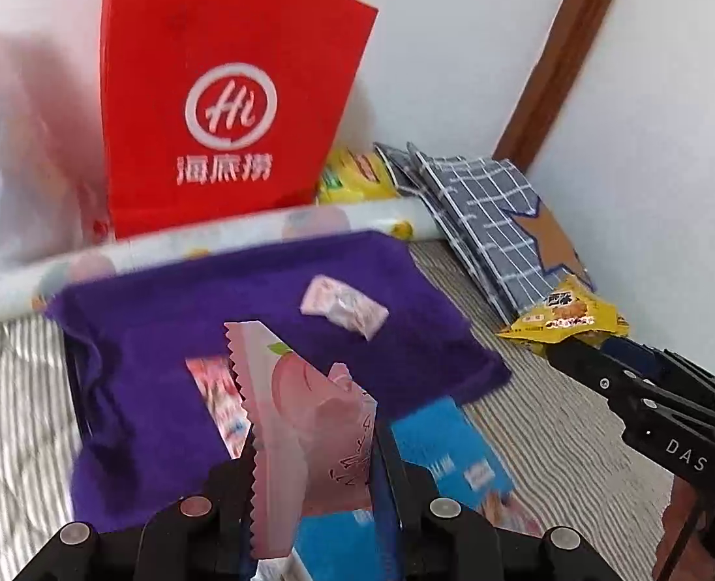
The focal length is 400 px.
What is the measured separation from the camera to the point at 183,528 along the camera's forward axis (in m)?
0.06

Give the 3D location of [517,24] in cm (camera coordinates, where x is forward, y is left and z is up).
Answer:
(52.3, -27.5, 44.8)

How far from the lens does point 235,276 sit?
366 mm

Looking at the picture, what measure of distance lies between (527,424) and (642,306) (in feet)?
1.37

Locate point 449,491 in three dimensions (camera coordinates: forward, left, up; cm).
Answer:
(21.9, -5.9, -12.1)

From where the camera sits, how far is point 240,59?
11.45 inches

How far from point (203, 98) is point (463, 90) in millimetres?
454

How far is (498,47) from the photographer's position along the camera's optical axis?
0.55 meters

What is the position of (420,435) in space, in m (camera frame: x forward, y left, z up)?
(0.246, -0.042, -0.093)

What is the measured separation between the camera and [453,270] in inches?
20.23

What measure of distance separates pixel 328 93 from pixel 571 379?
1.358 ft

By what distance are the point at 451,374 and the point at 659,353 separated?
200mm

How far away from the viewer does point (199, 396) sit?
27.7 centimetres

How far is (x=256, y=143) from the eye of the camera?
362 mm

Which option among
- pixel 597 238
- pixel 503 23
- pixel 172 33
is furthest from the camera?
pixel 597 238

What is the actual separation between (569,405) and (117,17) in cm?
56.1

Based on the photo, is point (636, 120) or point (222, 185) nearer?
point (222, 185)

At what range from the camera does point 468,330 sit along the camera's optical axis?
0.37 metres

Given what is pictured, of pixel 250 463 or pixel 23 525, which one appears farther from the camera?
pixel 23 525

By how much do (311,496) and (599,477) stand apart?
1.240ft

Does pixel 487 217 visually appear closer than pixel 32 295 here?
No

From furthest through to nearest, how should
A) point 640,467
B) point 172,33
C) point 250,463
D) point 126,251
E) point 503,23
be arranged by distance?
point 503,23, point 640,467, point 126,251, point 172,33, point 250,463

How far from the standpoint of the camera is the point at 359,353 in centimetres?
35.3
